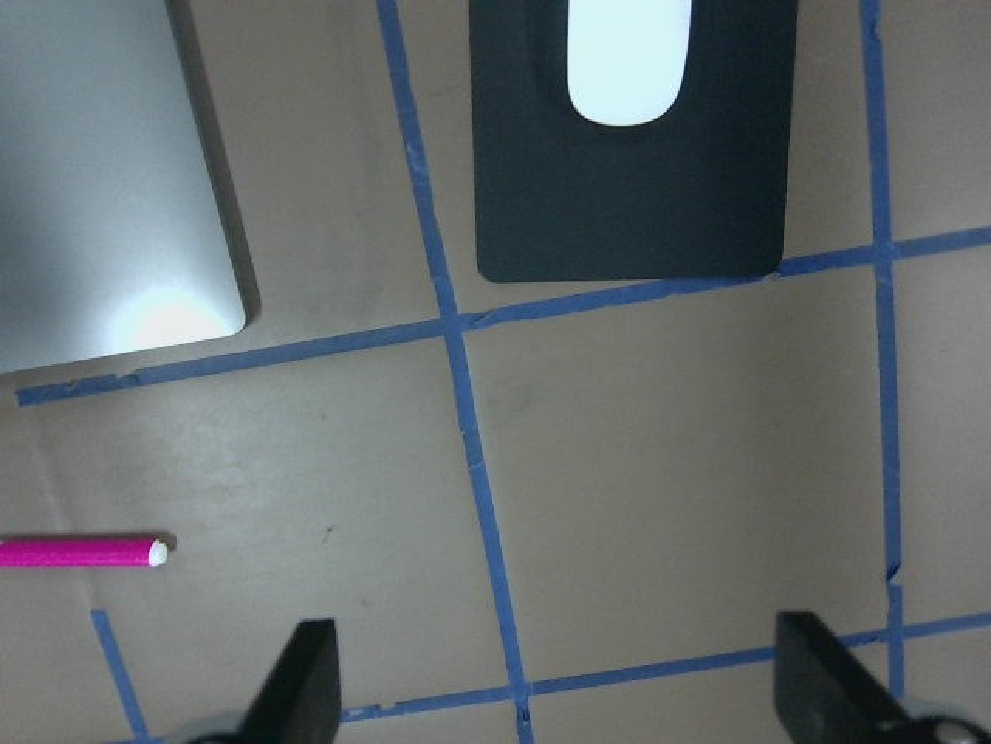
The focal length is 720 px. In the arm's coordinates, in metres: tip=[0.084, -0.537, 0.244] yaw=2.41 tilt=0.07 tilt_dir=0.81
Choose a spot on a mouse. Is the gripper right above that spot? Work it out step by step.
Mouse: at (629, 62)
Where the gripper would land: (521, 395)
Error right in the image: about 0.054 m
Error up in the image: about 0.170 m
Image right, in the arm's axes = (cos(yaw), sin(yaw)) = (cos(2.41), sin(2.41)) = (-0.744, 0.668)
Image up, in the arm's axes = (-sin(yaw), cos(yaw)) = (-0.668, -0.744)
Move = error right * image right + error up * image up = 0.054 * (-0.744, 0.668) + 0.170 * (-0.668, -0.744) = (-0.154, -0.090) m
Goal = tip + move = (0.084, -0.537) + (-0.154, -0.090) = (-0.070, -0.627) m
Length of the move = sqrt((-0.154)^2 + (-0.090)^2) = 0.178 m
Lined up (within 0.02 m)? 0.178 >= 0.02, so no
